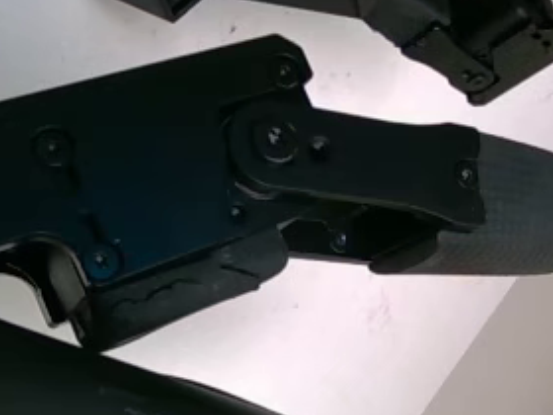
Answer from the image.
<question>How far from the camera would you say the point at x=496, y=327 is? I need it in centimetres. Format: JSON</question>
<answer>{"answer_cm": 72.9}</answer>
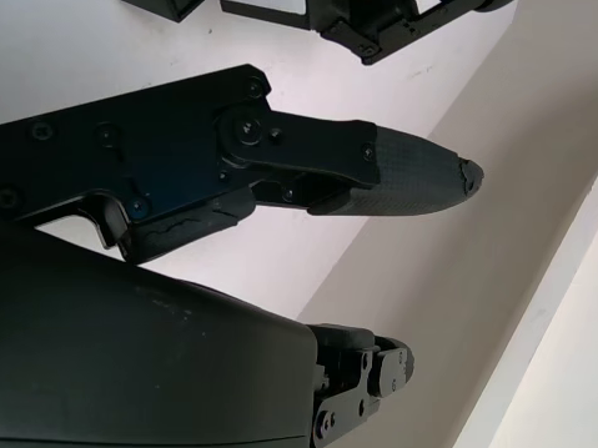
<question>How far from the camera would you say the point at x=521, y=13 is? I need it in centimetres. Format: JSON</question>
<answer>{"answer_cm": 89.4}</answer>
